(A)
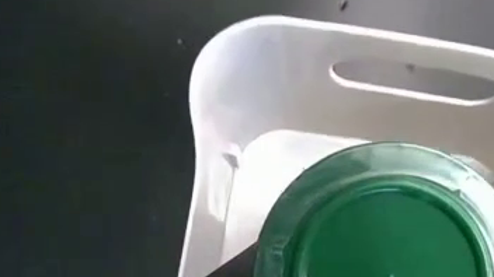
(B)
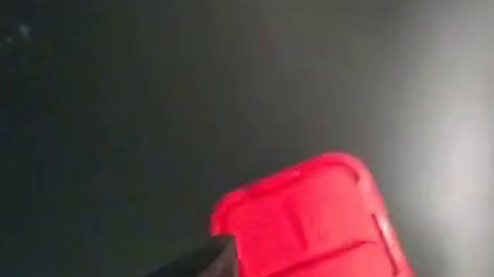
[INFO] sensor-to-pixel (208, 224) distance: 21.4 centimeters.
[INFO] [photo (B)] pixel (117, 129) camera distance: 23.1 centimeters.
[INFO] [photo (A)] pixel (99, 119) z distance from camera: 21.3 centimeters.
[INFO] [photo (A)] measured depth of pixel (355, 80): 21.2 centimeters.
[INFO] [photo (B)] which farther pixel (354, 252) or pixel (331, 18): Pixel (331, 18).
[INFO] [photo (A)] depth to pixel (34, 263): 19.6 centimeters.
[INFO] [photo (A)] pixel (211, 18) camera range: 22.5 centimeters.
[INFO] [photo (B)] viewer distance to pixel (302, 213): 11.8 centimeters.
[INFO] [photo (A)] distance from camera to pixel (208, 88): 13.7 centimeters.
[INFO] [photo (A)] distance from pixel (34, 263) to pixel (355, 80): 15.7 centimeters.
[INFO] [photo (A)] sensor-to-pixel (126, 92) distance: 21.6 centimeters.
